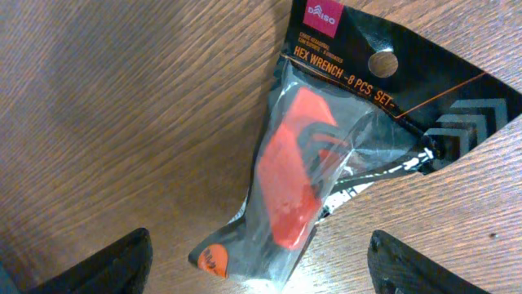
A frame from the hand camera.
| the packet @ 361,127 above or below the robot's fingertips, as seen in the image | above |
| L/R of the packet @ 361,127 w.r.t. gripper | right |
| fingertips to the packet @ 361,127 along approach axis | 1in |
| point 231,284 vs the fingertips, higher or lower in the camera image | lower |
